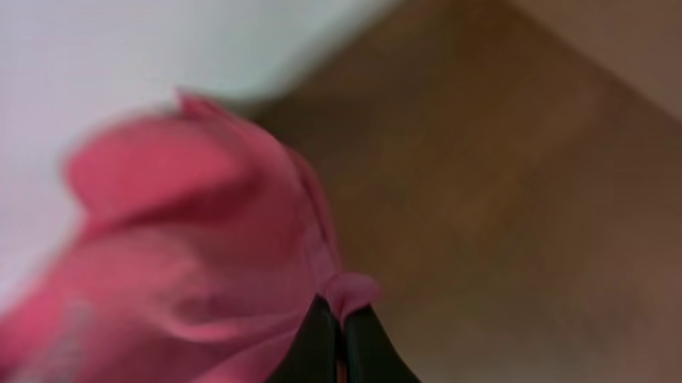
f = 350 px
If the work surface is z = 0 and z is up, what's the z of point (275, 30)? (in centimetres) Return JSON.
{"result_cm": 10}
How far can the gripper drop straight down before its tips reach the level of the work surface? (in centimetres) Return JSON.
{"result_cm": 35}
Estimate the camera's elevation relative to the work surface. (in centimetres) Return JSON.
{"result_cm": 45}
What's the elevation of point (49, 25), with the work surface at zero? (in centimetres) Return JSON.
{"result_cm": 26}
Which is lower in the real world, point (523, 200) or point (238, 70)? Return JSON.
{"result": "point (523, 200)"}
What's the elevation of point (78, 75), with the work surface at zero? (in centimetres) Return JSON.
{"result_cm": 22}
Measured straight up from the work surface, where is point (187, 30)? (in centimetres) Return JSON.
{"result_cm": 18}
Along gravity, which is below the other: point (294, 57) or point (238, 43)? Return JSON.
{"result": "point (294, 57)"}
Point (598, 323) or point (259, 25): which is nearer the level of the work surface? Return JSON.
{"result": "point (598, 323)"}
